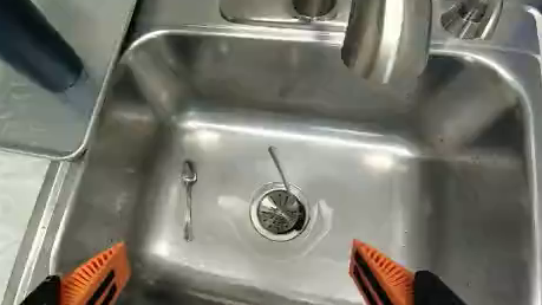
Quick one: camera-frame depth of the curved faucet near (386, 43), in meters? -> 0.161 m.
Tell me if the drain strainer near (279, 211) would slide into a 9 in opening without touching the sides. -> Yep.
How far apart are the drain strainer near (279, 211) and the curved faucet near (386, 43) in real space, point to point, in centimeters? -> 40.1 cm.
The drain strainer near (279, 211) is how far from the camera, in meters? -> 0.539 m.
